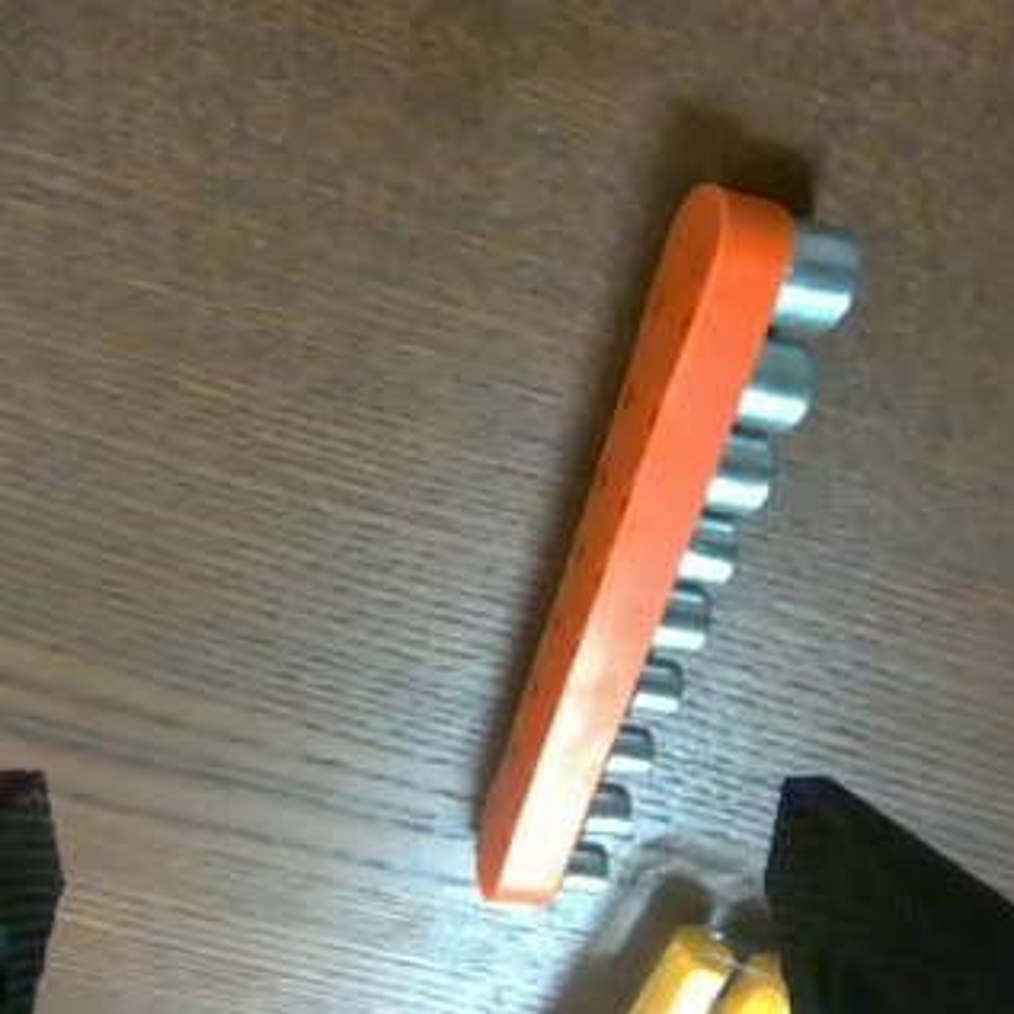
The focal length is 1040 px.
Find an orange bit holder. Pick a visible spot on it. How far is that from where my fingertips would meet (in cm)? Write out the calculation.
Where the fingertips would meet: pixel (398, 825), depth ≈ 9.5 cm
Orange bit holder: pixel (724, 257), depth ≈ 13.8 cm
Forward = object depth − fingertip depth = 13.8 − 9.5 = 4.3 cm
Right of the fingertips ≈ 4.3 cm
Down from the fingertips ≈ -6.0 cm
Straight-line distance = √(forward² + right² + down²) = √(4.3² + 4.3² + (-6.0)²) = 8.5 cm
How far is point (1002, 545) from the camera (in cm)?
17.1
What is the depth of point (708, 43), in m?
0.147
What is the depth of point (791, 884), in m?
0.089
